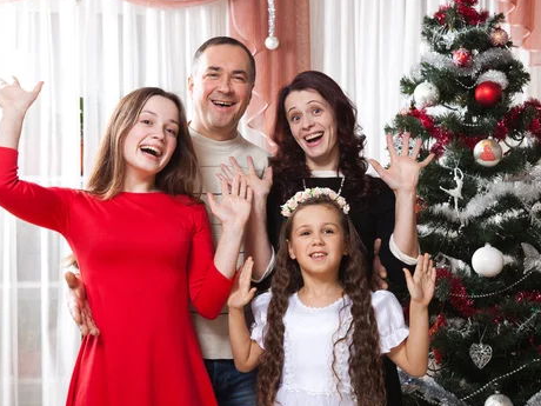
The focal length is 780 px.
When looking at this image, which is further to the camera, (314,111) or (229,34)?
(229,34)

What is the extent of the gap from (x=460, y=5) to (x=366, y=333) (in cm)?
152

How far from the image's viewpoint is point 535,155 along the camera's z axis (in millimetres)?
2927

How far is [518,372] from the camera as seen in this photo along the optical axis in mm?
2833

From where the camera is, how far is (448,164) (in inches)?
114

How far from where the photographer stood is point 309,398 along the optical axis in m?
2.04

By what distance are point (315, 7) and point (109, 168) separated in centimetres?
208

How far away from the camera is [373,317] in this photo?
6.80 ft

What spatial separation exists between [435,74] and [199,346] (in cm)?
141

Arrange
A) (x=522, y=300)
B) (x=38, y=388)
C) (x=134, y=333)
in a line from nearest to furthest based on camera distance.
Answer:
(x=134, y=333) < (x=522, y=300) < (x=38, y=388)

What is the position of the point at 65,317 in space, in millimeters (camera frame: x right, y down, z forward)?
(-920, 511, 3540)

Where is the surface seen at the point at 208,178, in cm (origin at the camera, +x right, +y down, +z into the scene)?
(-18, -7, 233)

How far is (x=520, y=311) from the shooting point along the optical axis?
110 inches

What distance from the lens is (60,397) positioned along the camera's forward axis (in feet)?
11.6

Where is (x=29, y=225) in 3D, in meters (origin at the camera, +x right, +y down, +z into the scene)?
(-1.08, 0.10, 3.54)

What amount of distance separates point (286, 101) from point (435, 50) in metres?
0.93

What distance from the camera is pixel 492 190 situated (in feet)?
9.43

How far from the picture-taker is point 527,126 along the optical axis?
291 centimetres

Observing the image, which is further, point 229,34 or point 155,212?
point 229,34

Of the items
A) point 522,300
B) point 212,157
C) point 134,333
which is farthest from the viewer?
point 522,300

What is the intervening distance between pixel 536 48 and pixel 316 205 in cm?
211

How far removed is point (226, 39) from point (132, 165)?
0.58 m

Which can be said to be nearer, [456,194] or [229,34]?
[456,194]
